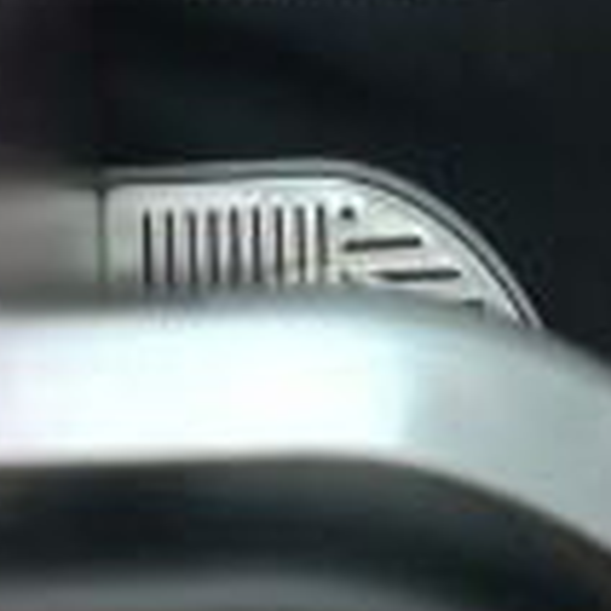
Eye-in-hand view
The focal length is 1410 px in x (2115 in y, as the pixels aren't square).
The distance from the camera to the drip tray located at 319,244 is 0.368 m.
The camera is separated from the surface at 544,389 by 0.095 m.
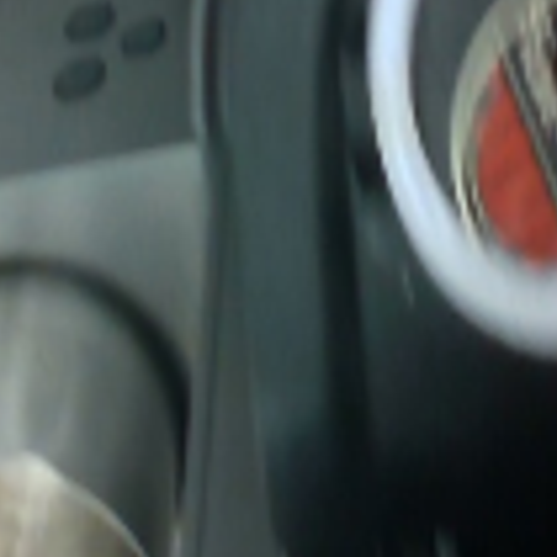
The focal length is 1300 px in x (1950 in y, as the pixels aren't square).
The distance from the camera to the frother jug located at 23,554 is 0.415 m.
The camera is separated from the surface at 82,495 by 0.353 m.
